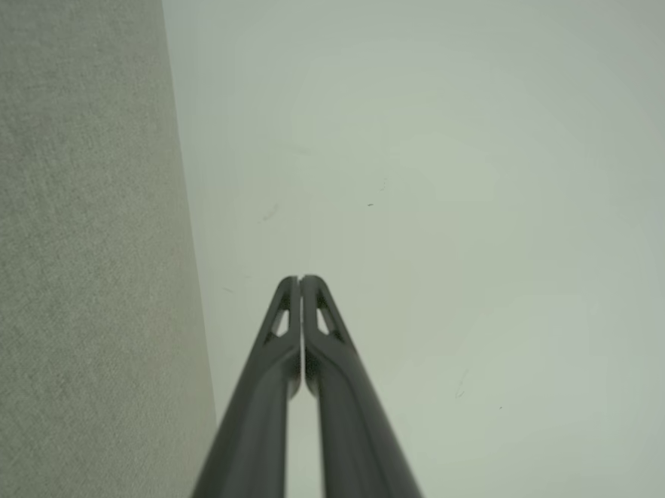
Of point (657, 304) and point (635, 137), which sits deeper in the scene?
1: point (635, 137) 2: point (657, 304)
2: point (657, 304)
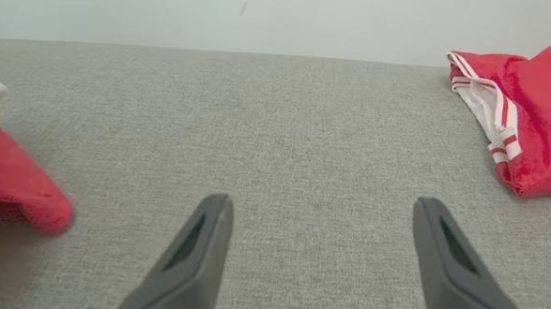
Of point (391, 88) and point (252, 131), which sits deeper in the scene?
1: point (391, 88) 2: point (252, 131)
1: point (391, 88)
